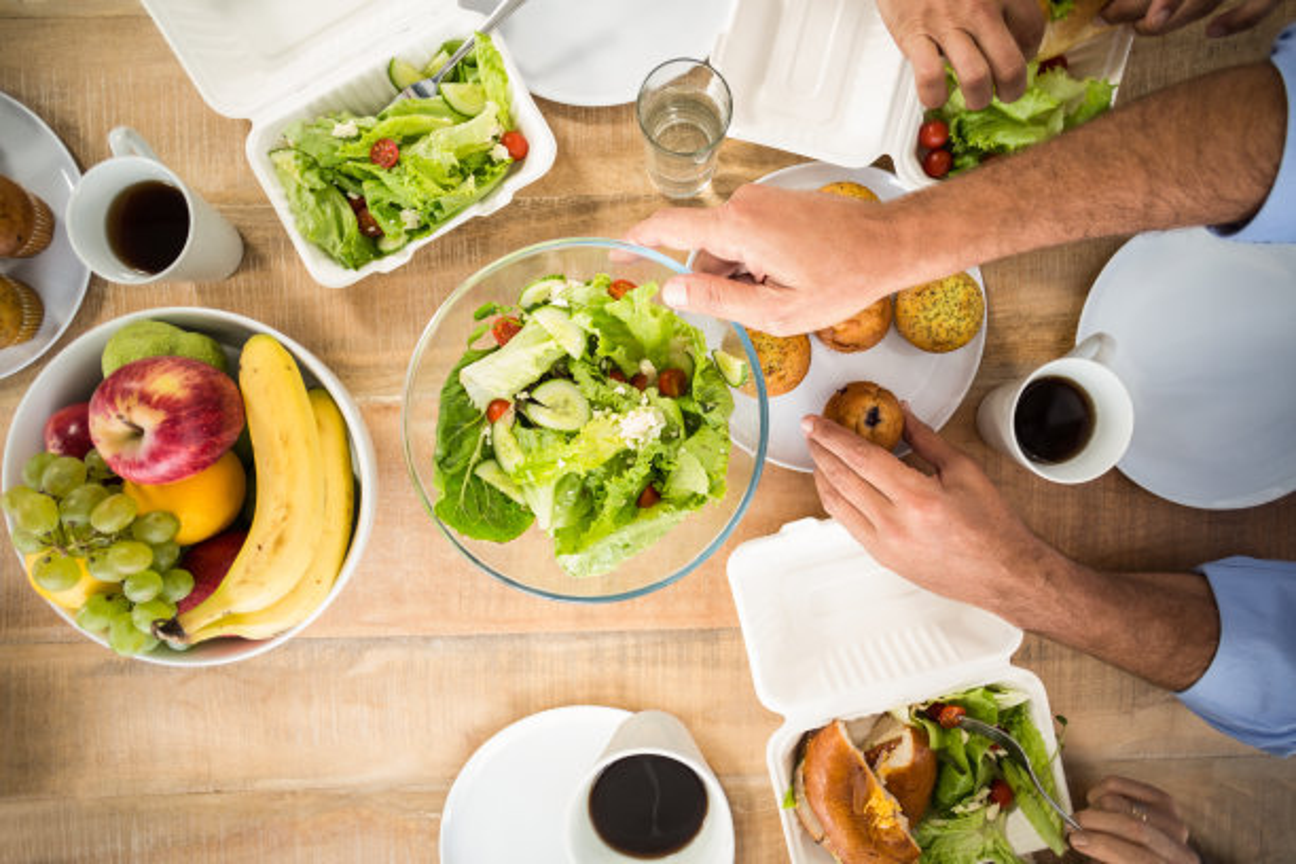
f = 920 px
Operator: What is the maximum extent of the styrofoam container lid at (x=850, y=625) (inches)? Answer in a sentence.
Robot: At its longest, the styrofoam container lid at (x=850, y=625) measures roughly 8.1 in.
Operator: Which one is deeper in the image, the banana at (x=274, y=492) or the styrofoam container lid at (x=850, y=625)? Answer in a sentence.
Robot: Of the pair the styrofoam container lid at (x=850, y=625) and the banana at (x=274, y=492), the one farther out is the styrofoam container lid.
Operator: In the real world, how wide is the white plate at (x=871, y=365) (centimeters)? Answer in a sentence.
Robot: The width of the white plate at (x=871, y=365) is 22.5 cm.
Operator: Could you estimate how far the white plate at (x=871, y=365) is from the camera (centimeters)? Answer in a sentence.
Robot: In this image, the depth of the white plate at (x=871, y=365) is roughly 67.4 cm.
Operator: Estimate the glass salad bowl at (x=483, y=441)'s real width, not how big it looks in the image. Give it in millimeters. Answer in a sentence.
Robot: The width of the glass salad bowl at (x=483, y=441) is 249 mm.
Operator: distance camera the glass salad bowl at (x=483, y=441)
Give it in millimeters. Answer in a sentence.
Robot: In camera coordinates, the glass salad bowl at (x=483, y=441) has a depth of 600 mm.
